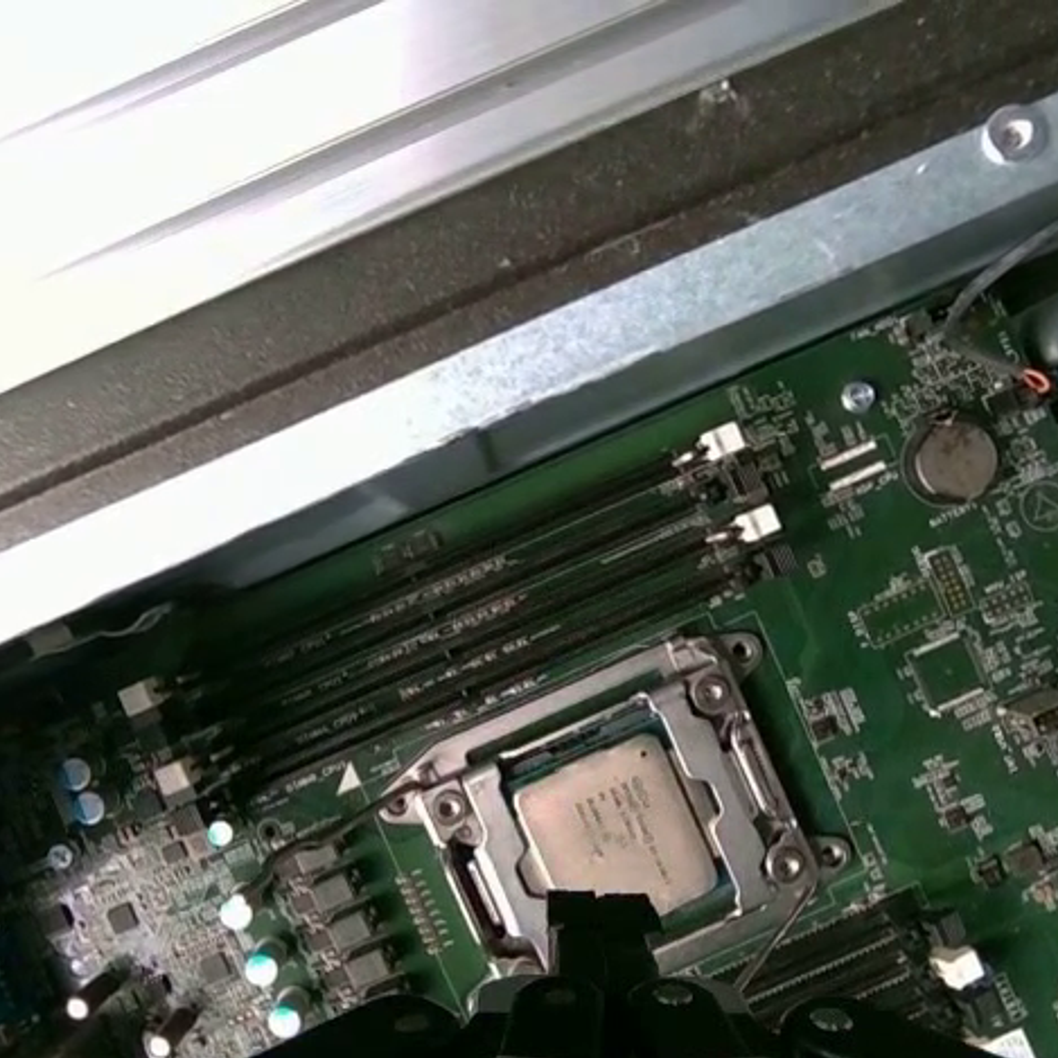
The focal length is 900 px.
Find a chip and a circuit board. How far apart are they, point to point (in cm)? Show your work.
Chip: pixel (610, 824), depth ≈ 21.4 cm
Circuit board: pixel (781, 664), depth ≈ 22.3 cm
Gap across the image ≈ 5.7 cm
Depth gap = 22.3 − 21.4 = 0.9 cm
Straight-line distance = √(gap across the image² + depth gap²) = √(5.7² + 0.9²) = 5.8 cm
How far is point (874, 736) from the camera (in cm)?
22.3
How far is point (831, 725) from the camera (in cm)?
22.2
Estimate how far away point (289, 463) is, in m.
0.074
